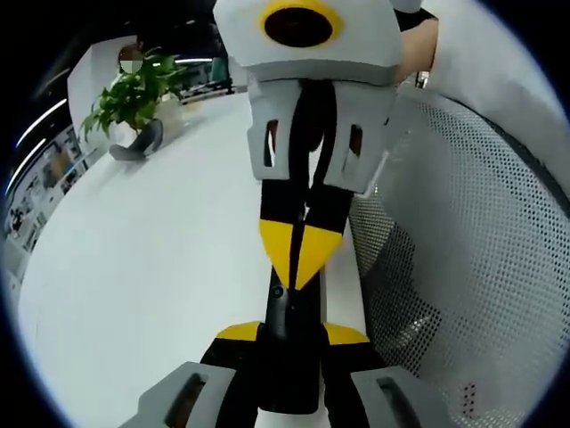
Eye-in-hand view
### How much distance separates the camera from point <258, 80>?
Approximately 3 in

### Taking point <280, 219> as the closer one, how much farther is point <155, 127>?
Approximately 10 in

### Of point <352, 267> and point <251, 316>, which has the smaller depth?
Point <251, 316>

### Need the closer of point <170, 203> and point <215, 350> to the camera.
Point <215, 350>

### I'm wondering how far point <280, 219> is from point <251, 316>.
Approximately 3 in

